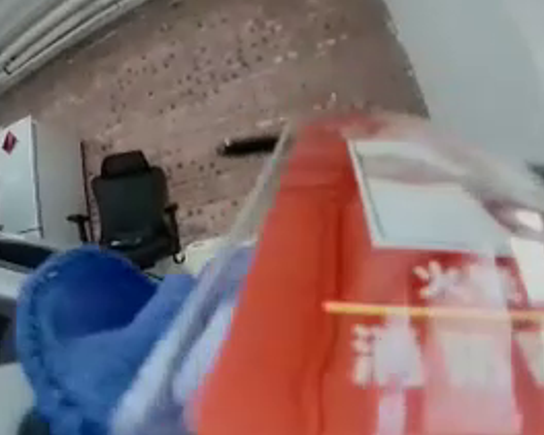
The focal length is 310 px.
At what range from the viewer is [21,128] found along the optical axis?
5.935ft

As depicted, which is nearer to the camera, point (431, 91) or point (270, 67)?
point (431, 91)

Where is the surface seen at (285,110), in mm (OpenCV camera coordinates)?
(98, -701, 1968)

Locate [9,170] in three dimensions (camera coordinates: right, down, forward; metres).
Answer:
(-1.974, -0.307, 1.843)

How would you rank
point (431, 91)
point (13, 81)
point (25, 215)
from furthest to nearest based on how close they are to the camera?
point (13, 81)
point (25, 215)
point (431, 91)

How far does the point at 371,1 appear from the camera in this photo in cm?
177.3

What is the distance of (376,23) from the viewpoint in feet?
5.844

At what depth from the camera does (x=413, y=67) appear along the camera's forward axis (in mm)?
1737

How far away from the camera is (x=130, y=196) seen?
202.6 cm

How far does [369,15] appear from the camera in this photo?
178.5cm

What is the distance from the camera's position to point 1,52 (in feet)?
8.120

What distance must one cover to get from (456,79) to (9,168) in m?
2.889

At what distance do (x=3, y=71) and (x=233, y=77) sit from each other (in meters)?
2.667

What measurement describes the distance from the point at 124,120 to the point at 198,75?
744 millimetres

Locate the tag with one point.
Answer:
[439,326]

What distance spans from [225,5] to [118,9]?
105.6cm

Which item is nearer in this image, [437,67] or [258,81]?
[437,67]

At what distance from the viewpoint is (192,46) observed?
2.097 metres
